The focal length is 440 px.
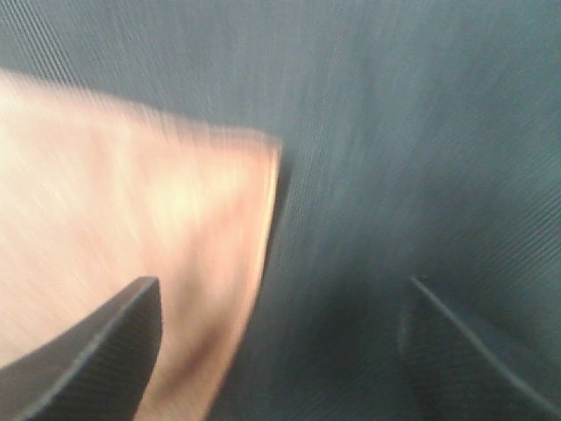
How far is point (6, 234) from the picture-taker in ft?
0.555

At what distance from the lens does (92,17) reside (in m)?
0.204

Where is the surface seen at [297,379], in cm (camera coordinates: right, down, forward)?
(0.6, 6.5, 15.6)

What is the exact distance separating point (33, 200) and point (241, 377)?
10.6cm

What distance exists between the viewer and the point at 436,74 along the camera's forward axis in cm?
20.1

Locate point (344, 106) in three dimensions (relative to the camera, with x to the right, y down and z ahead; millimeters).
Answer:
(28, -39, 194)

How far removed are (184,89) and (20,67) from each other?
0.237ft

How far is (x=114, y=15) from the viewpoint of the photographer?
8.06 inches

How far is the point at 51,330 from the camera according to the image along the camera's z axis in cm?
15.8

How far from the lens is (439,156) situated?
7.35 inches

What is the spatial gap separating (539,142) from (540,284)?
0.062 m

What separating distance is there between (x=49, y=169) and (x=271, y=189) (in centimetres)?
9.0

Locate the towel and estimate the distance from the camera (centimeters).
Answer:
(131, 238), 17.0 centimeters

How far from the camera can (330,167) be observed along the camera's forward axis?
18.3cm

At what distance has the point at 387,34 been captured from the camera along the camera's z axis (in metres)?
0.207
